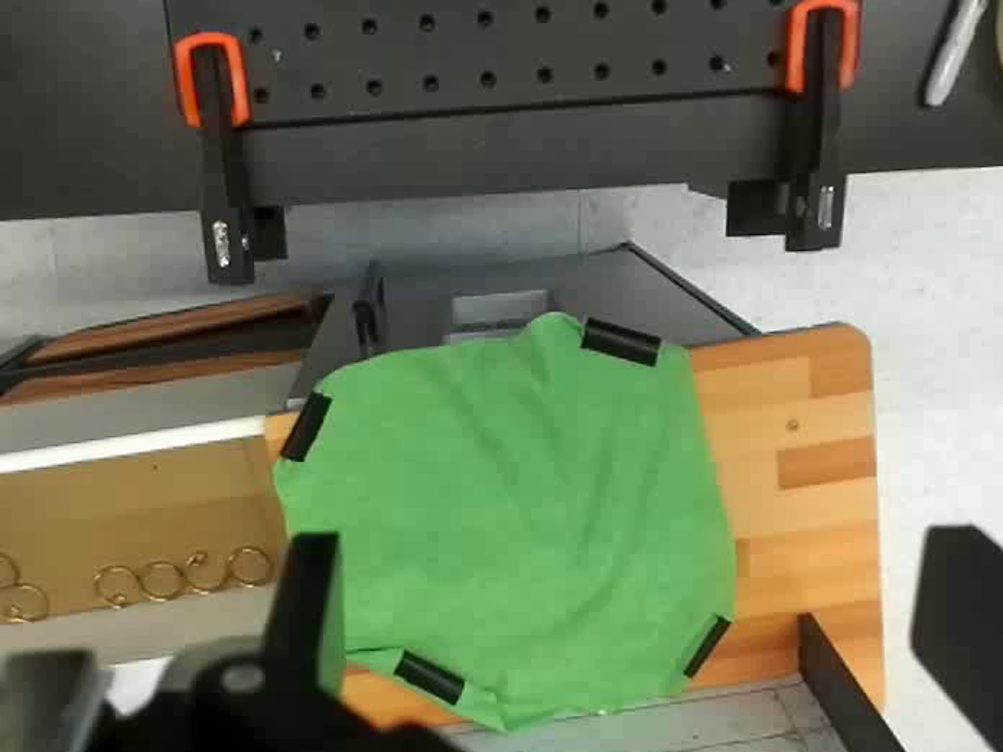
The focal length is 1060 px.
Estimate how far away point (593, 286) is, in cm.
100.4
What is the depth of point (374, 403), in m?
0.696
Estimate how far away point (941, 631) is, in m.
0.153
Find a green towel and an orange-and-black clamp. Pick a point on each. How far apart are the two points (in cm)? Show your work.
Green towel: pixel (510, 477), depth ≈ 70.8 cm
Orange-and-black clamp: pixel (824, 19), depth ≈ 47.8 cm
Offset in the image plane ≈ 24.9 cm
Depth offset = 70.8 - 47.8 = 23.0 cm
Distance = √(offset in the image plane² + depth offset²) = √(24.9² + 23.0²) = 33.9 cm
